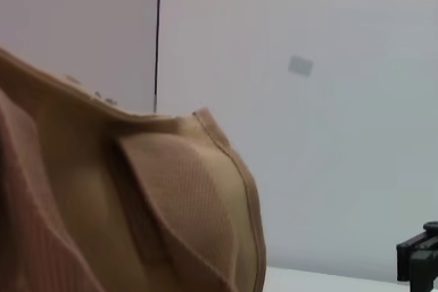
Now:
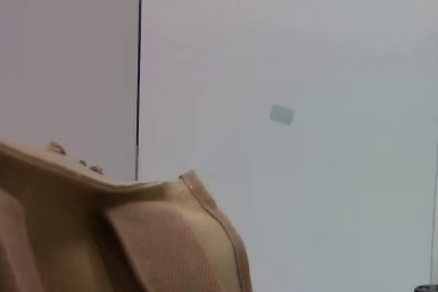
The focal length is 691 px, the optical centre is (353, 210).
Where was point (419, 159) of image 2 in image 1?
[436, 115]
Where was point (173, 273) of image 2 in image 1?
[184, 203]
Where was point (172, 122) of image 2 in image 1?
[190, 72]
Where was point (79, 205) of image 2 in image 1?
[92, 130]
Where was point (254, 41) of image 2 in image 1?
out of view
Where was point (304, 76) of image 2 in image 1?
[322, 28]
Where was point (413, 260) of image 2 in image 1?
[427, 217]
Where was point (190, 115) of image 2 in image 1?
[208, 65]
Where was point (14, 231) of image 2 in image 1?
[27, 146]
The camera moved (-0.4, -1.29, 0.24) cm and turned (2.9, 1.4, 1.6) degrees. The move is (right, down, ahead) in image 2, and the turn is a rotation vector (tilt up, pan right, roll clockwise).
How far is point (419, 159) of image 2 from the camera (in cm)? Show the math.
Same point in image 1: (436, 115)
Lens distortion: small
Corrected for the turn = (436, 115) rotated by (-2.9, -1.4, -1.6) degrees = (416, 149)
Disparity in y = 149 − 159 = -10 px
Pixels from centre = 149 − 210 = -61 px
Depth = (focal length × move down − pixels from centre × move ahead) ÷ disparity = (691 × (-1.29) − (-61) × 0.24) ÷ (-10) = (-891.39 − (-14.64)) ÷ (-10) = -876.75 ÷ (-10) = 87.7 cm
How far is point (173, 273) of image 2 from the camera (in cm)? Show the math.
Same point in image 1: (184, 203)
Lens distortion: small
Corrected for the turn = (184, 203) rotated by (-2.9, -1.4, -1.6) degrees = (166, 243)
Disparity in y = 243 − 273 = -30 px
Pixels from centre = 243 − 210 = 33 px
Depth = (focal length × move down − pixels from centre × move ahead) ÷ disparity = (691 × (-1.29) − 33 × 0.24) ÷ (-30) = (-891.39 − 7.92) ÷ (-30) = -899.31 ÷ (-30) = 30.0 cm
